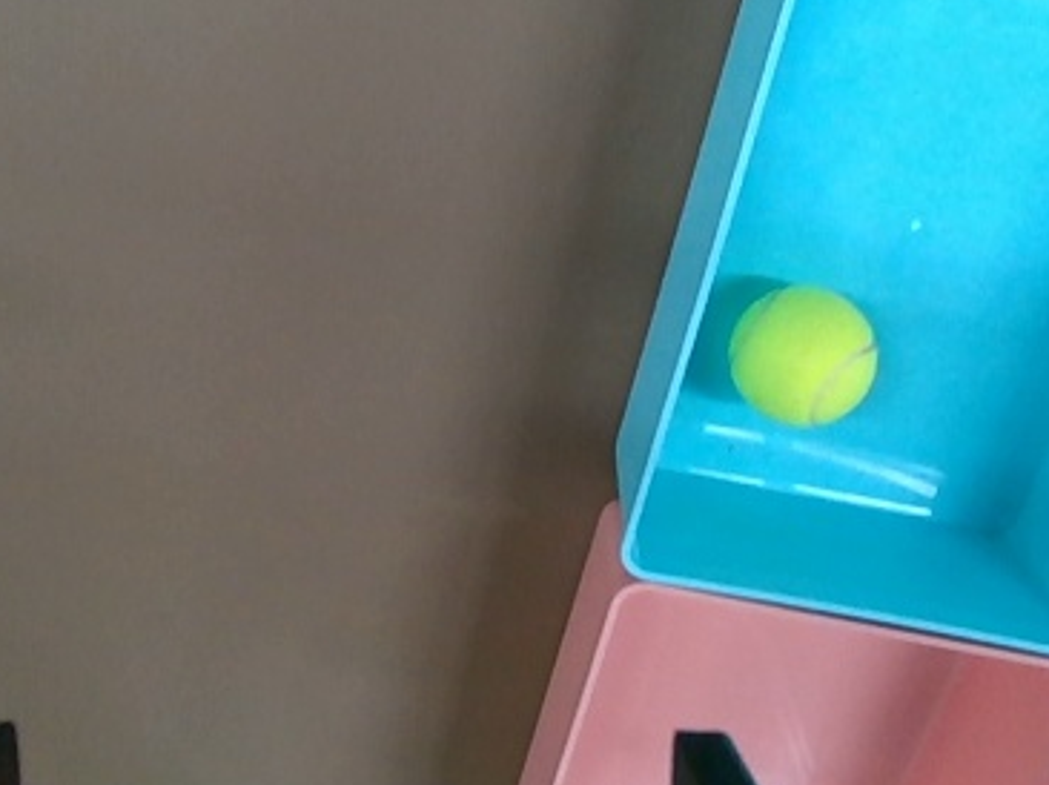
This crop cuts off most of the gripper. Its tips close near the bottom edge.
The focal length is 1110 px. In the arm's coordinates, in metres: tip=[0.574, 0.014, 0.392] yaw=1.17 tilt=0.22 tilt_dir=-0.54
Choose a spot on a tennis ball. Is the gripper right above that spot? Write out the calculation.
Tennis ball: at (806, 353)
Spot straight below the gripper: (422, 203)
Gap right in the picture ≈ 0.175 m
Gap up in the picture ≈ -0.057 m
Picture right, in the arm's axes = (cos(yaw), sin(yaw)) = (cos(1.17), sin(1.17)) = (0.390, 0.921)
Picture up, in the arm's axes = (-sin(yaw), cos(yaw)) = (-0.921, 0.390)
Move = gap right × picture right + gap up × picture up = 0.175 × (0.390, 0.921) + (-0.057) × (-0.921, 0.390) = (0.121, 0.139) m
Target = tip + move = (0.574, 0.014) + (0.121, 0.139) = (0.695, 0.153) m
Length of the move = √(0.121² + 0.139²) = 0.184 m
Lined up (within 0.02 m)? 0.184 ≥ 0.02, so no
